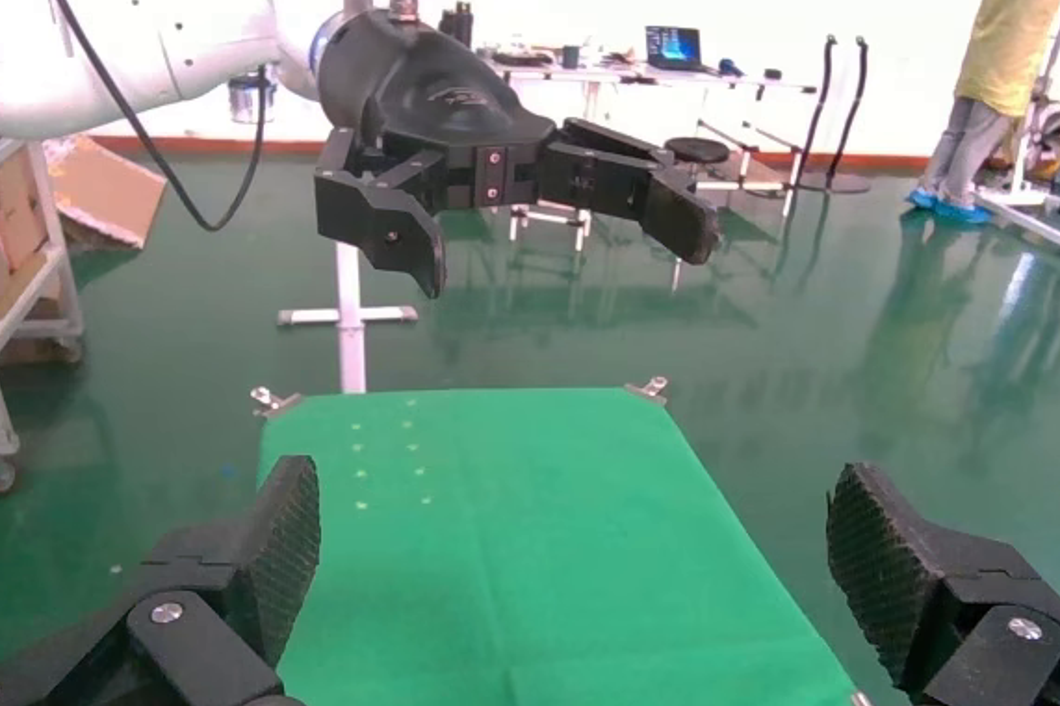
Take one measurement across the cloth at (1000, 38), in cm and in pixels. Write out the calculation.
True size ≈ 29.7 cm
Edges: (973, 29), (1042, 52)
Size in pixels = √((1042 − 973)² + (52 − 29)²) = 73 px
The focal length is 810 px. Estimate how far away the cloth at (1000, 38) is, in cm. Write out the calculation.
Depth = focal length × true size ÷ size in pixels = 810 × 29.7 ÷ 73 = 329.5 cm
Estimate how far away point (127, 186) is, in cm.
320.4
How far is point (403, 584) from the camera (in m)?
0.862
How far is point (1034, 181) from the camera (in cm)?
407.1
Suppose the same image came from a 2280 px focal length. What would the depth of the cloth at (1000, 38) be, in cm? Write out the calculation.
Depth = focal length × true size ÷ size in pixels = 2280 × 29.7 ÷ 73 = 927.6 cm
